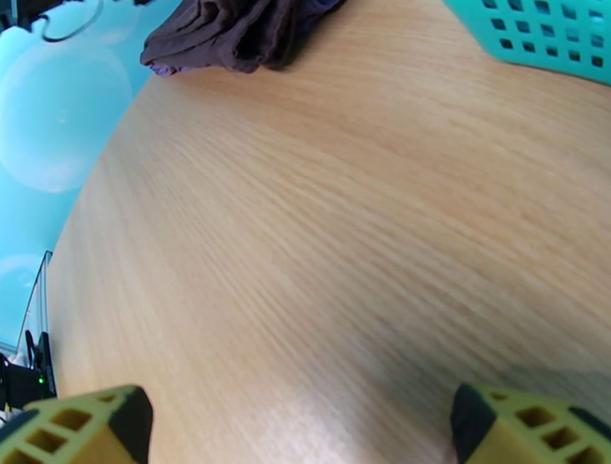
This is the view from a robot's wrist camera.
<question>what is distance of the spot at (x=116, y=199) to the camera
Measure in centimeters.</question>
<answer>34.3 centimeters</answer>
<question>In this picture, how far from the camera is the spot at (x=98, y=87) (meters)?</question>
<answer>0.483 meters</answer>
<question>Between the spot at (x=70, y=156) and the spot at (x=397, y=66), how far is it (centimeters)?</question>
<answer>57.9 centimeters</answer>
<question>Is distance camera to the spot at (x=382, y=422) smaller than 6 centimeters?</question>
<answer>no</answer>
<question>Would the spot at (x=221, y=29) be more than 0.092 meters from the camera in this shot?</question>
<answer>yes</answer>
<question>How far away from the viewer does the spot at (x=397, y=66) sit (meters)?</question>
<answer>0.170 meters</answer>
